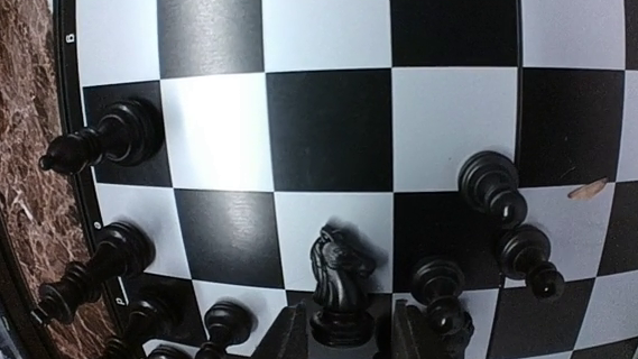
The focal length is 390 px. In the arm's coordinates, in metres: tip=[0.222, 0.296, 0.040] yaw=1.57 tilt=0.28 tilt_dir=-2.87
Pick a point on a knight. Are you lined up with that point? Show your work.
Knight: pixel (342, 323)
Going straight down, the gripper lands at: (349, 322)
Offset right in the image ≈ -0.002 m
Offset up in the image ≈ 0.000 m
Image right, in the arm's axes = (cos(yaw), sin(yaw)) = (cos(1.57), sin(1.57)) = (0.001, 1.000)
Image up, in the arm's axes = (-sin(yaw), cos(yaw)) = (-1.000, 0.001)
Move = offset right * image right + offset up * image up = -0.002 * (0.001, 1.000) + 0.000 * (-1.000, 0.001) = (0.000, -0.002) m
Goal = tip + move = (0.222, 0.296) + (0.000, -0.002) = (0.222, 0.294) m
Length of the move = sqrt(0.000^2 + (-0.002)^2) = 0.002 m
Lined up (within 0.02 m)? 0.002 < 0.02, so yes
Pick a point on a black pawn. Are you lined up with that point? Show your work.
Black pawn: pixel (524, 247)
Going straight down, the gripper lands at: (349, 322)
Offset right in the image ≈ 0.045 m
Offset up in the image ≈ 0.021 m
Image right, in the arm's axes = (cos(yaw), sin(yaw)) = (cos(1.57), sin(1.57)) = (0.001, 1.000)
Image up, in the arm's axes = (-sin(yaw), cos(yaw)) = (-1.000, 0.001)
Move = offset right * image right + offset up * image up = 0.045 * (0.001, 1.000) + 0.021 * (-1.000, 0.001) = (-0.021, 0.045) m
Goal = tip + move = (0.222, 0.296) + (-0.021, 0.045) = (0.201, 0.341) m
Length of the move = sqrt((-0.021)^2 + 0.045^2) = 0.050 m
Lined up (within 0.02 m)? 0.050 >= 0.02, so no
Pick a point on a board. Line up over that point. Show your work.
Board: pixel (342, 26)
Going straight down, the gripper lands at: (349, 322)
Offset right in the image ≈ -0.002 m
Offset up in the image ≈ 0.076 m
Image right, in the arm's axes = (cos(yaw), sin(yaw)) = (cos(1.57), sin(1.57)) = (0.001, 1.000)
Image up, in the arm's axes = (-sin(yaw), cos(yaw)) = (-1.000, 0.001)
Move = offset right * image right + offset up * image up = -0.002 * (0.001, 1.000) + 0.076 * (-1.000, 0.001) = (-0.076, -0.002) m
Goal = tip + move = (0.222, 0.296) + (-0.076, -0.002) = (0.146, 0.294) m
Length of the move = sqrt((-0.076)^2 + (-0.002)^2) = 0.076 m
Lined up before moving (within 0.02 m)? 0.076 >= 0.02, so no
